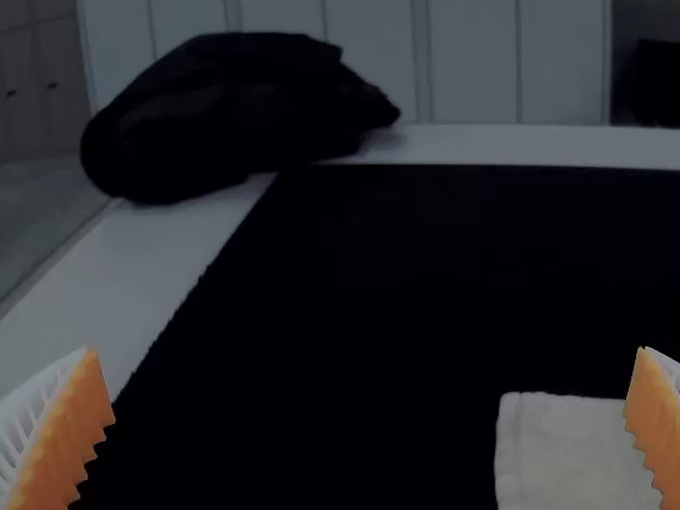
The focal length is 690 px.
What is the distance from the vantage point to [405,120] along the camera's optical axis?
11.654 ft

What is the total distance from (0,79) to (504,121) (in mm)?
3175

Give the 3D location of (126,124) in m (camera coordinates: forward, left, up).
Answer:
(0.825, 0.273, 0.165)

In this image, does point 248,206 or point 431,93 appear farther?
point 431,93

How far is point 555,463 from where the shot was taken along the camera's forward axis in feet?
1.213

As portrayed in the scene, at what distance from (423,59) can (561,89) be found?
735mm

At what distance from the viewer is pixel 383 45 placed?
3382 mm

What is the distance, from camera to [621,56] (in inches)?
141.28

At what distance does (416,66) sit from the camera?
3.404 metres

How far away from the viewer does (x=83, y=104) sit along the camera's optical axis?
3869 millimetres

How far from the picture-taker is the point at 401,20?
330.1cm

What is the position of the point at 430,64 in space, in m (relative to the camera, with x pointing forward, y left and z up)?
(3.388, -0.456, 0.974)

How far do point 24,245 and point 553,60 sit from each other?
2751 mm

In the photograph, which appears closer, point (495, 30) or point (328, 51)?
point (328, 51)

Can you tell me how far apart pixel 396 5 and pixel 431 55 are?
0.318 metres

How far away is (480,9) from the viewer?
3.198 metres

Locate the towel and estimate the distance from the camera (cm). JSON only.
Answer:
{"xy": [571, 473], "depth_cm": 36.0}

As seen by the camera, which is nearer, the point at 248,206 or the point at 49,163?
the point at 248,206
